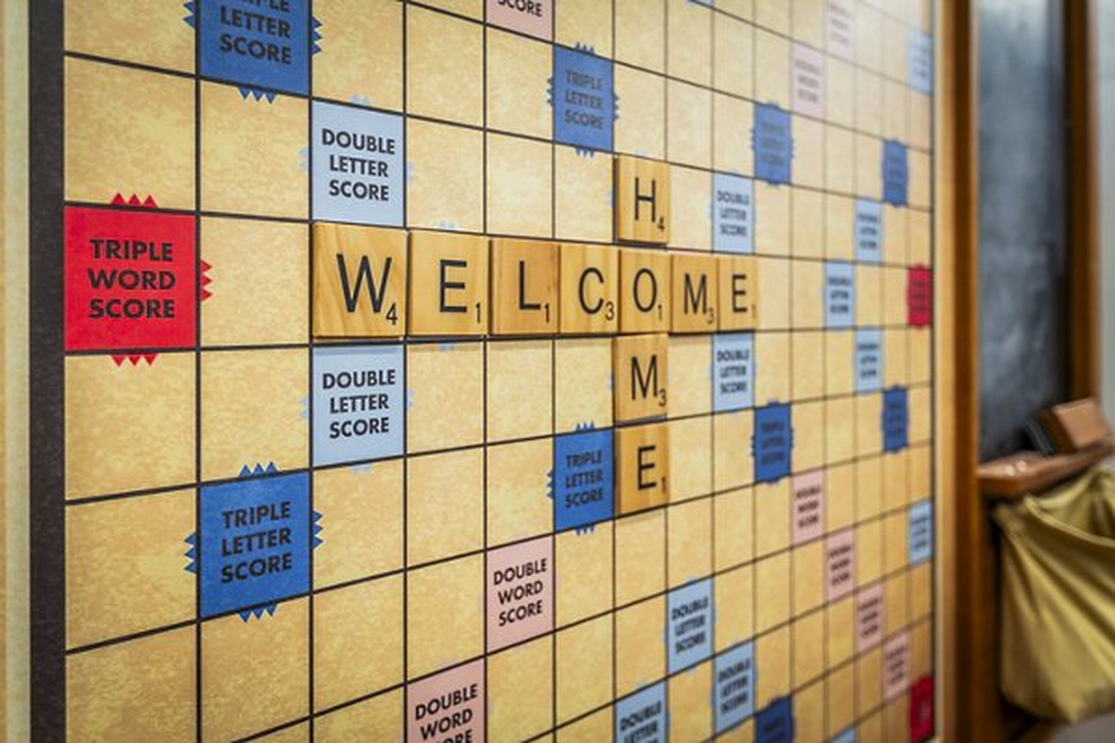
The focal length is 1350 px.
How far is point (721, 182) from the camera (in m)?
1.389
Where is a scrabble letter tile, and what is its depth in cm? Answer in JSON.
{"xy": [359, 281], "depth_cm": 104.8}
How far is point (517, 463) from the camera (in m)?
1.183
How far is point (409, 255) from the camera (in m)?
1.085
